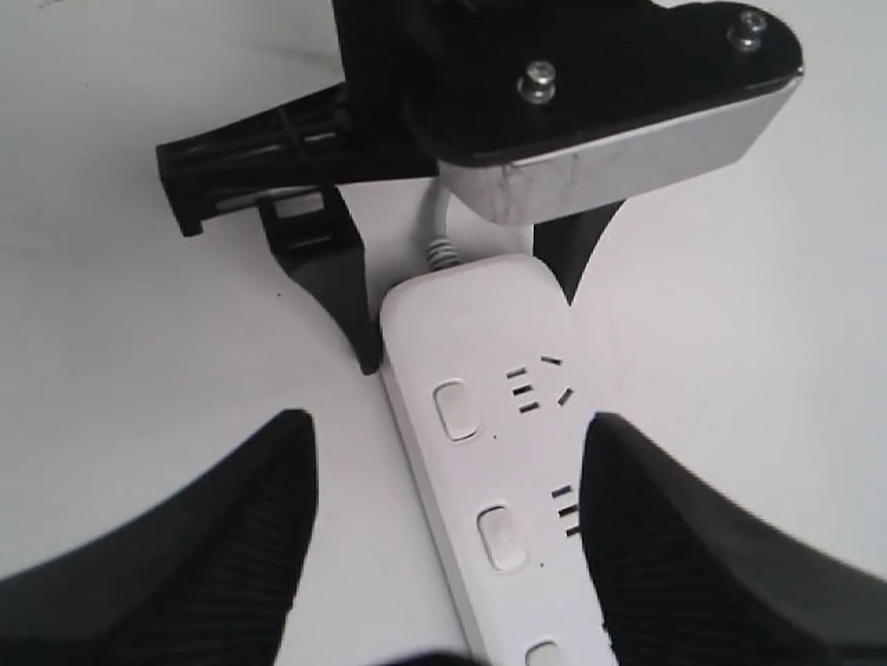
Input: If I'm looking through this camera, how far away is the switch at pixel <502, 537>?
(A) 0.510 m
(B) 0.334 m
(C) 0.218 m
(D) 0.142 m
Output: C
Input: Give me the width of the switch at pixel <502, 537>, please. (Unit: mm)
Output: 11 mm.
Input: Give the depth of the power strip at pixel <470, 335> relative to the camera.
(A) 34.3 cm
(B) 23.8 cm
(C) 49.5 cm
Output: B
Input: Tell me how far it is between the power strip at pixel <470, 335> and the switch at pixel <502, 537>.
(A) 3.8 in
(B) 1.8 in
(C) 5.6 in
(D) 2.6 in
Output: D
